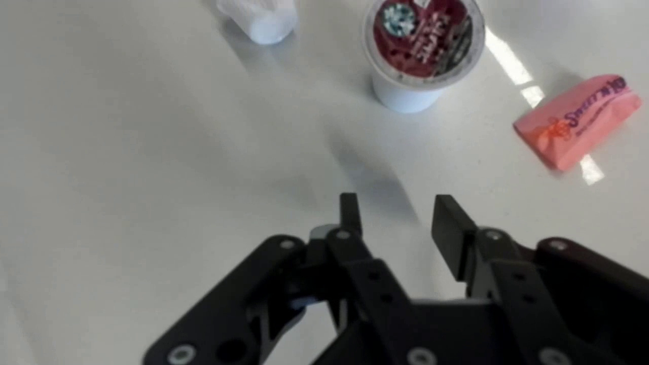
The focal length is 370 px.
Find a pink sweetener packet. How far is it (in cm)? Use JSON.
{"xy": [578, 122], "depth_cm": 17.9}
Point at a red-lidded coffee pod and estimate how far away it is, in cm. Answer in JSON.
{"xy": [423, 50], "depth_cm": 15.5}
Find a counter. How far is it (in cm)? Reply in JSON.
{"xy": [152, 152], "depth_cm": 20.3}
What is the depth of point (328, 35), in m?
0.21
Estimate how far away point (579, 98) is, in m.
0.18
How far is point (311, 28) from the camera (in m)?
0.21
